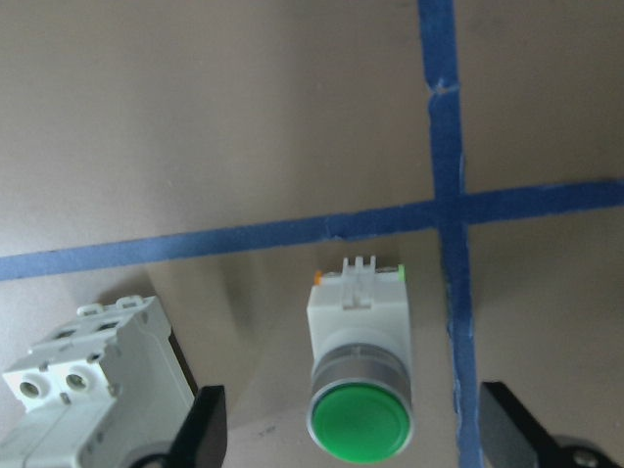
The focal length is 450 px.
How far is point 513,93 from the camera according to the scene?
5.37 inches

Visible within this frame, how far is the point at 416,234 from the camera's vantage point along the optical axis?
15.7 cm

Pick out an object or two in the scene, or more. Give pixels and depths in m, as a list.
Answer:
- button (360, 377): 0.112 m
- white breaker (87, 391): 0.143 m

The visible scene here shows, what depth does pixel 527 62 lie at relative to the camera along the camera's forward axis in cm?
13.3

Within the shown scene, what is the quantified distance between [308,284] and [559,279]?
3.50 inches

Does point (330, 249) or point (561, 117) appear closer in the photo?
point (561, 117)

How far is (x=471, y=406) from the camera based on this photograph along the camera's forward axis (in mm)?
136

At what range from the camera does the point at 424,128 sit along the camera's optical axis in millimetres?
143

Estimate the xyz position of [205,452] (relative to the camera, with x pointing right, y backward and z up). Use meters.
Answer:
(-0.026, -0.111, -0.054)

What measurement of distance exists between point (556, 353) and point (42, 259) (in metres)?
0.200

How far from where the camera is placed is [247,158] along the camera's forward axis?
153 mm

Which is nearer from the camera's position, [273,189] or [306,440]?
[273,189]

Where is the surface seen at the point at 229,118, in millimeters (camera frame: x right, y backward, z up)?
(-27, -149, 38)

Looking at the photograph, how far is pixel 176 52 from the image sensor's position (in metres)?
0.143

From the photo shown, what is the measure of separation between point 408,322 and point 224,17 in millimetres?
107

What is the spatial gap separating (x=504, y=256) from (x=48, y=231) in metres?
0.168

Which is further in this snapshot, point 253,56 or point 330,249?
point 330,249

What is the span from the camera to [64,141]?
15.9 centimetres
